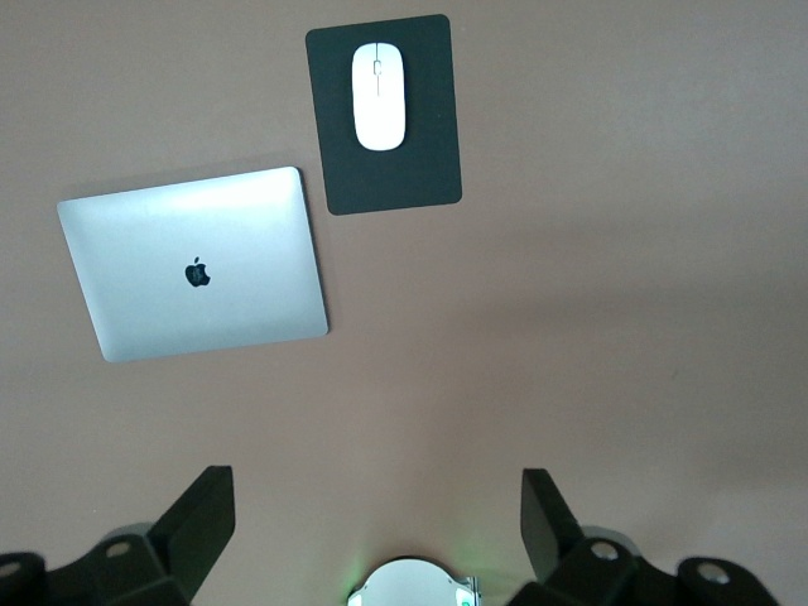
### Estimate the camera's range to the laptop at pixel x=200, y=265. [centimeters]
It's 61.0 cm away.

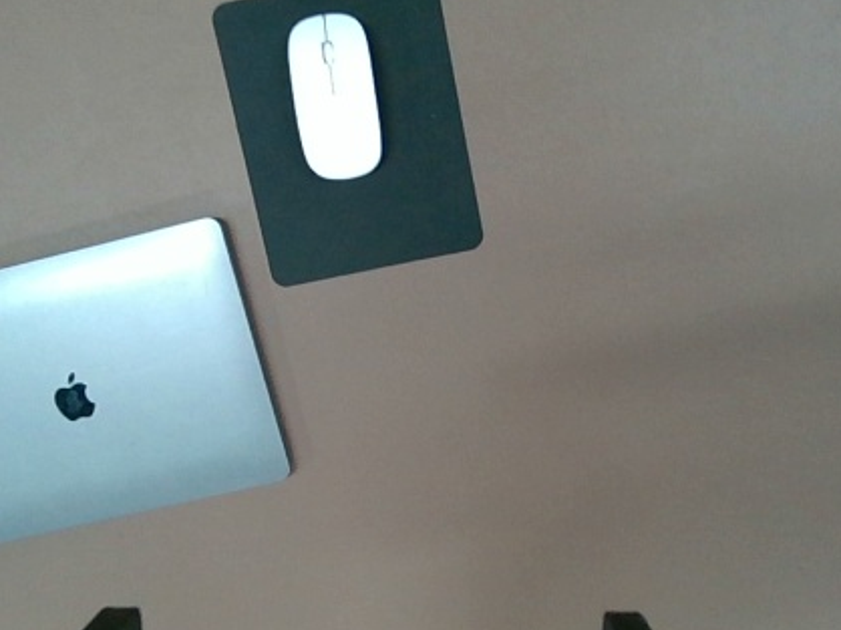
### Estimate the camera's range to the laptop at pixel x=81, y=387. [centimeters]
It's 60.9 cm away.

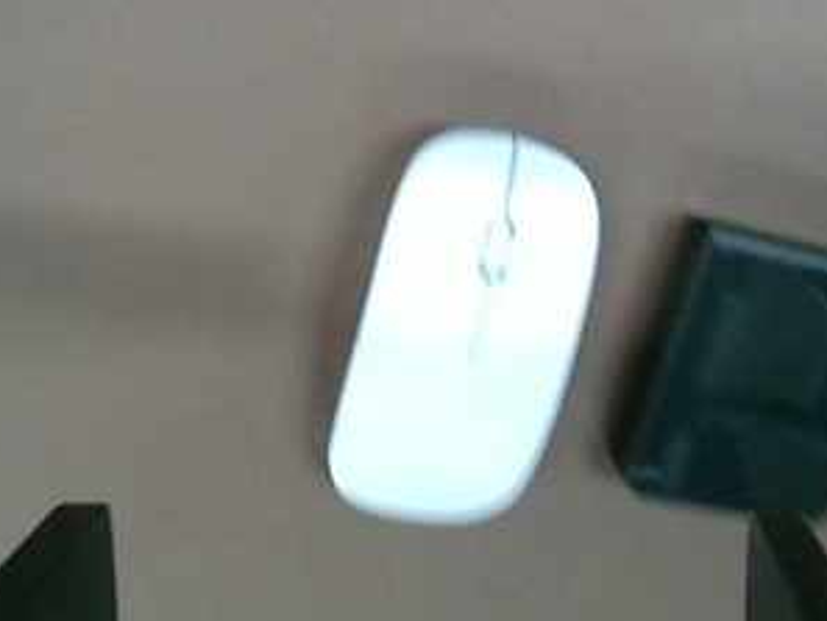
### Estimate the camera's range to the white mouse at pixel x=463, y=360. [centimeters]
It's 28.2 cm away.

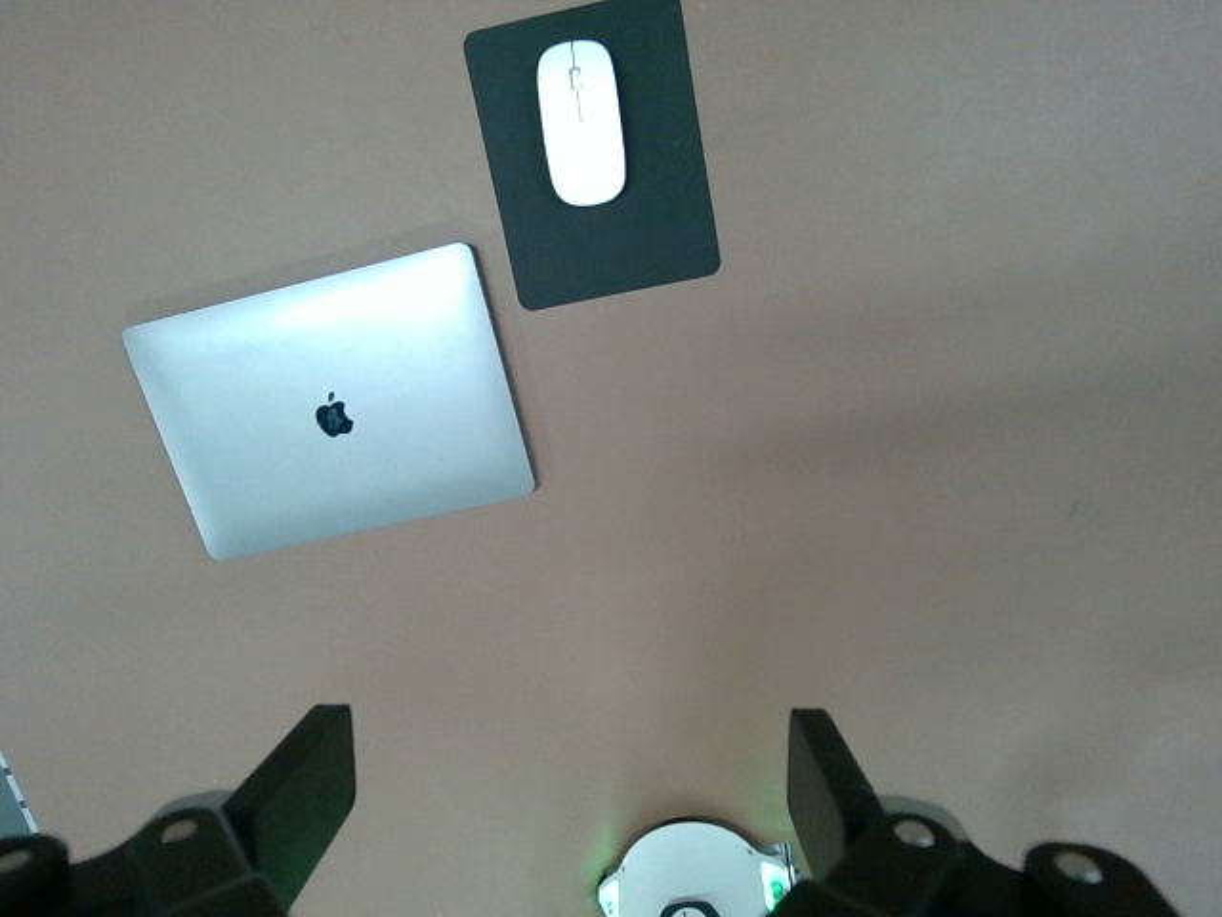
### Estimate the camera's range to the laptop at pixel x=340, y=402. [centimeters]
It's 61.7 cm away.

